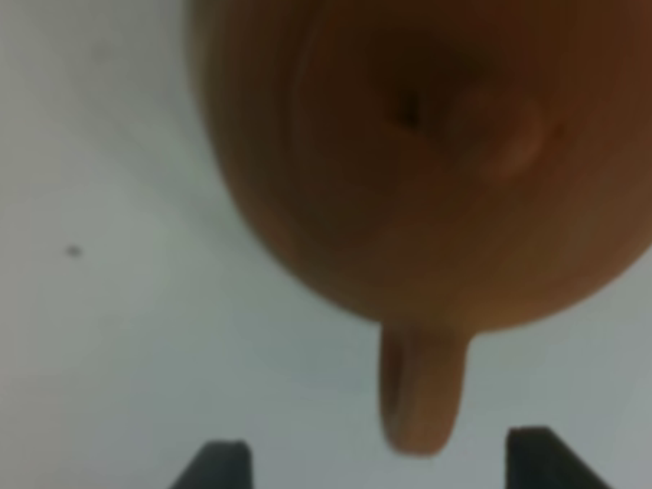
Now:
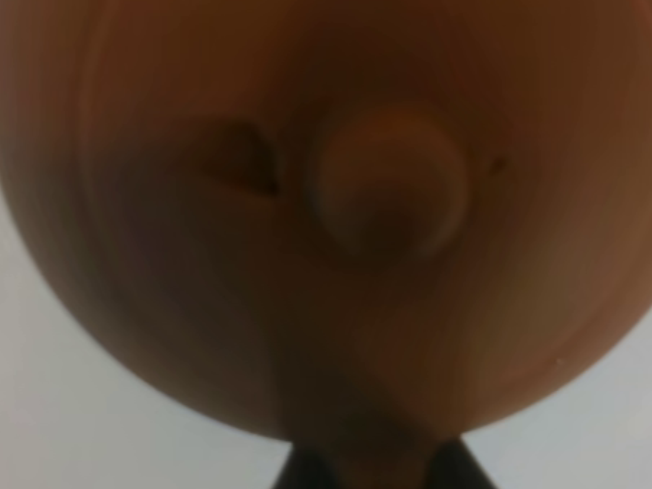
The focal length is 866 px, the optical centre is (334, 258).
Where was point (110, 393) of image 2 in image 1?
[210, 337]
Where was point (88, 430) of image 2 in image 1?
[189, 371]
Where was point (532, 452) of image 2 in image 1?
[578, 412]
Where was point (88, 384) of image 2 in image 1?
[192, 328]
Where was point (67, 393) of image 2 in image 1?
[174, 335]
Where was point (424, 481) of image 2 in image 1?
on the gripper
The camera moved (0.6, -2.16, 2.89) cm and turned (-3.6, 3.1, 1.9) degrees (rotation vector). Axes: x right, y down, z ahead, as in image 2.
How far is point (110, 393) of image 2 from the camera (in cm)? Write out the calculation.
In image 1: (210, 337)
Lens distortion: small
Without the rotation = (210, 337) rotated by (3.6, -3.1, -1.9) degrees = (164, 288)
Parallax in y = 288 - 393 = -105 px
Pixels from centre = 288 - 258 = 30 px
Depth = (focal length · move down - pixels from centre · move ahead) / parallax = (866 · (-2.16) - 30 · 2.89) / (-105) = (-1870.56 - 86.7) / (-105) = -1957.26 / (-105) = 18.6 cm
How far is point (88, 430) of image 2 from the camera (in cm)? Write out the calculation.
In image 1: (189, 371)
Lens distortion: small
Without the rotation = (189, 371) rotated by (3.6, -3.1, -1.9) degrees = (144, 322)
Parallax in y = 322 - 430 = -108 px
Pixels from centre = 322 - 258 = 64 px
Depth = (focal length · move down - pixels from centre · move ahead) / parallax = (866 · (-2.16) - 64 · 2.89) / (-108) = (-1870.56 - 184.96) / (-108) = -2055.52 / (-108) = 19.0 cm
